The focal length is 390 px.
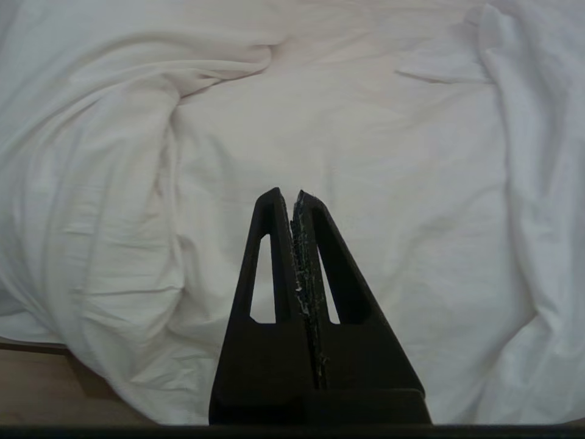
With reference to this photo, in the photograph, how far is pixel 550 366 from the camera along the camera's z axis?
352 millimetres

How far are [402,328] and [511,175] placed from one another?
18.6 centimetres

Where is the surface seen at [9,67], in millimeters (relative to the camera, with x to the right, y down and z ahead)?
(-283, -152, 369)

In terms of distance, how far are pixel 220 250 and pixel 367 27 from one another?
2.047 feet

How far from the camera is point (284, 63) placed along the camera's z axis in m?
0.586

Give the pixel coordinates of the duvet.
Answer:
(359, 140)

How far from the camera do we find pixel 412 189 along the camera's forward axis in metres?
0.397

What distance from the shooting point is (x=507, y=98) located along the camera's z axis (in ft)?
1.534

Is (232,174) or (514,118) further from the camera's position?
(514,118)

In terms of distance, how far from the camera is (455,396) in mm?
393

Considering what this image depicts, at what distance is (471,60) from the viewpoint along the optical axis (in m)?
0.595

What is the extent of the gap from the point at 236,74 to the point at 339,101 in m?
0.161

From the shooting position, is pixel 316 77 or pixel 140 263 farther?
pixel 316 77

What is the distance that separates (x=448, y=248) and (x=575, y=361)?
5.40 inches

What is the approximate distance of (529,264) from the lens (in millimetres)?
368

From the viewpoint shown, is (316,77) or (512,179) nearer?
(512,179)

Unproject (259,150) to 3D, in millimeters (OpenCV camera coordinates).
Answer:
(-34, -71, 401)

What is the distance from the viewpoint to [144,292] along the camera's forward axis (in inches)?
13.72
